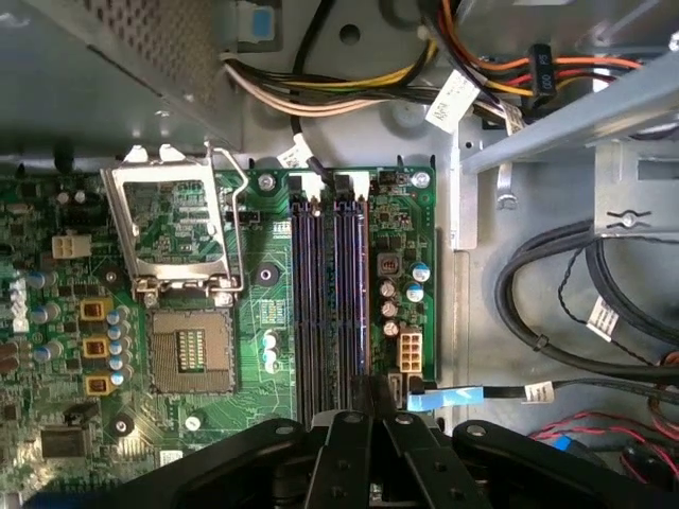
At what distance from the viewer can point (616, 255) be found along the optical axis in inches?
8.23

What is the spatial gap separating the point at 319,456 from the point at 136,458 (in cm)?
16.3

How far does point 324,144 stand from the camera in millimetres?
204

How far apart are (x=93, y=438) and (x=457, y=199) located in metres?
0.216

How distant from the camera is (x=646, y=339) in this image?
0.208 m

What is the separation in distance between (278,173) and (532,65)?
0.384 feet

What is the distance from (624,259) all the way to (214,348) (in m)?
0.208

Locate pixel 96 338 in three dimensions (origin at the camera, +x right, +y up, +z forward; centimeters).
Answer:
(-11.5, -3.8, 19.6)

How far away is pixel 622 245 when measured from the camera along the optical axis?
209 mm

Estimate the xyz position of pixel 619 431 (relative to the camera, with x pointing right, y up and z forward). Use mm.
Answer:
(144, -89, 215)

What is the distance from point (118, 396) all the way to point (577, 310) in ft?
0.776

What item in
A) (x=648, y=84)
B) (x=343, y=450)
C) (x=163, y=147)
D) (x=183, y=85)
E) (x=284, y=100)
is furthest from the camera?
(x=284, y=100)

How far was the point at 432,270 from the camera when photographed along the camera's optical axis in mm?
200

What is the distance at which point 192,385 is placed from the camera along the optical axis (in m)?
0.203

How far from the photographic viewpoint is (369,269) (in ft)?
0.636

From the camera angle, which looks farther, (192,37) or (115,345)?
(115,345)

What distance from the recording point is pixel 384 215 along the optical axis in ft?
0.647

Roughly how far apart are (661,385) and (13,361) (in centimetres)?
30.7

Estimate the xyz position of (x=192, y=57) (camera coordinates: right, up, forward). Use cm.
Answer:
(-5.0, 6.8, 14.0)

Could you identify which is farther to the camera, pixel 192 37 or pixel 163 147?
pixel 163 147

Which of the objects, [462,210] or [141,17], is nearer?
[141,17]

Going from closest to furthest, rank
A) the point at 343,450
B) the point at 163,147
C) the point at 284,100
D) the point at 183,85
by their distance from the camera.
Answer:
1. the point at 343,450
2. the point at 183,85
3. the point at 163,147
4. the point at 284,100

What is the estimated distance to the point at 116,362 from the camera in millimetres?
196
